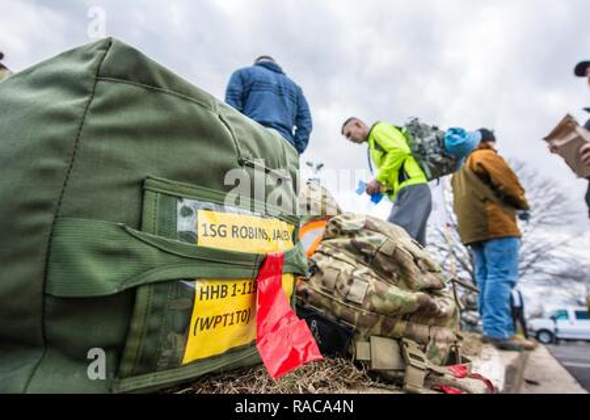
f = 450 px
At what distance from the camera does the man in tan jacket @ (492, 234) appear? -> 341.5 cm.
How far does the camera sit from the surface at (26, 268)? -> 102.8 cm.
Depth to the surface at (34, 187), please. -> 104.4 cm.
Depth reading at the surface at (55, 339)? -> 104.7 cm.
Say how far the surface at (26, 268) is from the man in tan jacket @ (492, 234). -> 319.6 cm.
